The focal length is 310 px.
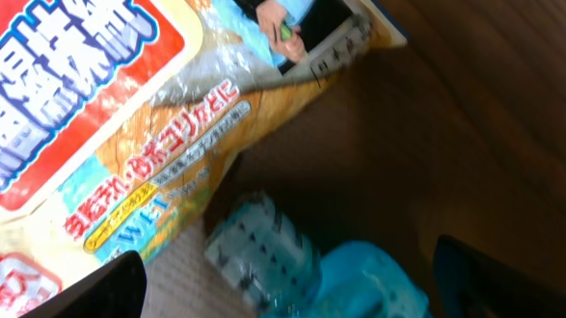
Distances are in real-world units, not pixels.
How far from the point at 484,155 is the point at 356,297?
103mm

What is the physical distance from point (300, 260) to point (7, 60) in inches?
4.29

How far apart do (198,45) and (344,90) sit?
7.6 centimetres

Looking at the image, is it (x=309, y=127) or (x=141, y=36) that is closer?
(x=141, y=36)

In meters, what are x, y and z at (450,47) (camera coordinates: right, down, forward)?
(0.083, -0.055, 0.155)

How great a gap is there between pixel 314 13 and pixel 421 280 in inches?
5.20

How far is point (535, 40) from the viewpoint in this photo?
6.46 inches

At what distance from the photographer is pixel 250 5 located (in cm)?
9.3

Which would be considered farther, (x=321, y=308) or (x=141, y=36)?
(x=321, y=308)

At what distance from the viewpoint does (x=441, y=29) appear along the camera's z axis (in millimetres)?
153

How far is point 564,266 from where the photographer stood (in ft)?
0.556

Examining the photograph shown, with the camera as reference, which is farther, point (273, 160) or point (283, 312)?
point (273, 160)

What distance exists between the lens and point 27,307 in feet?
0.333

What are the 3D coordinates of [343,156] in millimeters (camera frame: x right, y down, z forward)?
(28, -1, 146)

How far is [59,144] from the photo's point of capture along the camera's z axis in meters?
0.092

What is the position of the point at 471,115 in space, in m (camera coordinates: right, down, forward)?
(0.095, -0.022, 0.158)

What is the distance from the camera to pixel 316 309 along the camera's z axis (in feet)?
0.359

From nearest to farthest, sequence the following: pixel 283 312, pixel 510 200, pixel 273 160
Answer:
pixel 283 312
pixel 273 160
pixel 510 200

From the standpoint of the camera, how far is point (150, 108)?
0.092 meters

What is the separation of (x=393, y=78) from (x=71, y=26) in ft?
0.423

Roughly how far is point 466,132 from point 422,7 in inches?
2.57

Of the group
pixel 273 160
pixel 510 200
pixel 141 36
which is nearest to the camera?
pixel 141 36

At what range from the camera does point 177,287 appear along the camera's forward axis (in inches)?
5.30
